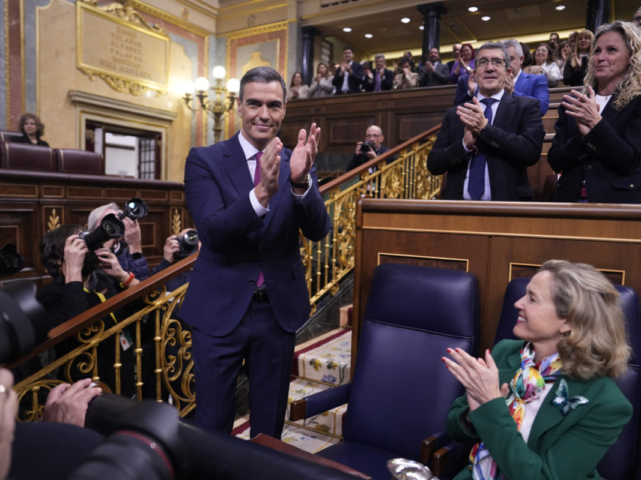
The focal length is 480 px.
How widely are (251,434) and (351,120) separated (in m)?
6.04

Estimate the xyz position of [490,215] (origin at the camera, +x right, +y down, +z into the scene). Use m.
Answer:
(0.59, -0.08, 1.63)

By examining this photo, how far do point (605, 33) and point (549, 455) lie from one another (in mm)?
1558

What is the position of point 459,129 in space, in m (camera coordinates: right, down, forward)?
(0.63, -0.50, 2.13)

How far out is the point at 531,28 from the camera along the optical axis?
8956 millimetres

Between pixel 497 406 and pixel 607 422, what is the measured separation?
228 mm

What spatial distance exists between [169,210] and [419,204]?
4.33m

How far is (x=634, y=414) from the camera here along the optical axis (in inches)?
47.7

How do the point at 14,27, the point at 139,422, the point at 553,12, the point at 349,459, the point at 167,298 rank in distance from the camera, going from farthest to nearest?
1. the point at 553,12
2. the point at 14,27
3. the point at 167,298
4. the point at 349,459
5. the point at 139,422

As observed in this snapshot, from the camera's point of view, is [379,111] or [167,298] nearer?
[167,298]

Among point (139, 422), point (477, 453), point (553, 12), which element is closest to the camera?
point (139, 422)

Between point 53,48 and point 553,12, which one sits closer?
point 53,48

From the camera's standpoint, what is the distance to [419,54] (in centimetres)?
1038

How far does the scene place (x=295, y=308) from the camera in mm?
1416

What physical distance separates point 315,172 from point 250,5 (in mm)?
8680

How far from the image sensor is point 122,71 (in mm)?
7821

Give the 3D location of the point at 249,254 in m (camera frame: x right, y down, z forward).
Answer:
(-0.20, 0.04, 1.36)

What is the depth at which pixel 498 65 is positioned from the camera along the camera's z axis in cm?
202

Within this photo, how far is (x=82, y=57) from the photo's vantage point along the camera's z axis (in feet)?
23.9

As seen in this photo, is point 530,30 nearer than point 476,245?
No

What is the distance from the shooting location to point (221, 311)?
1331 millimetres

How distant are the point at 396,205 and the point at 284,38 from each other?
25.8ft

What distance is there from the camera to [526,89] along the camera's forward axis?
270 centimetres
